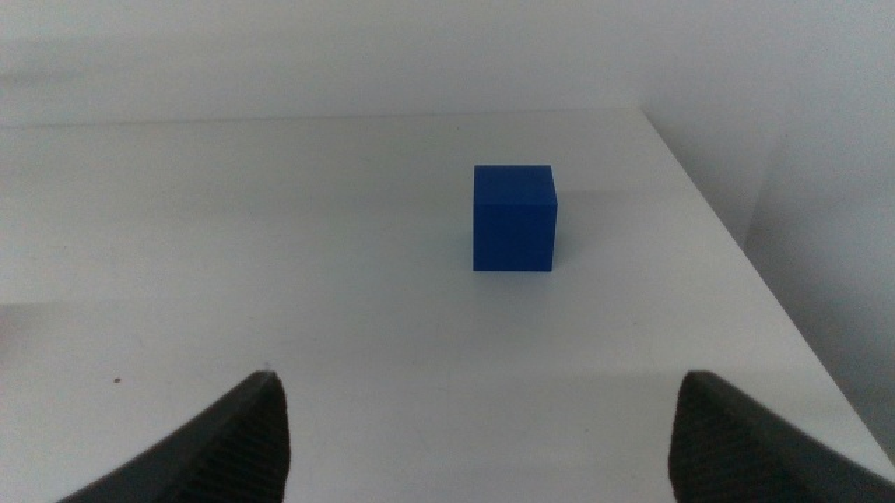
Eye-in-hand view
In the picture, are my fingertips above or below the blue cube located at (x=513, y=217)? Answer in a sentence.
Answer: The fingertips appear below the blue cube located at (x=513, y=217) in the picture.
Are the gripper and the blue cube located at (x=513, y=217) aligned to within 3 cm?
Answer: No.
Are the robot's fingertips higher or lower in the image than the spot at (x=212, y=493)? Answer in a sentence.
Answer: The robot's fingertips are higher in the image.
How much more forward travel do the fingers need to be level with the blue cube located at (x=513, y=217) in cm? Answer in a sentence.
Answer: That'd be 25.3 cm.
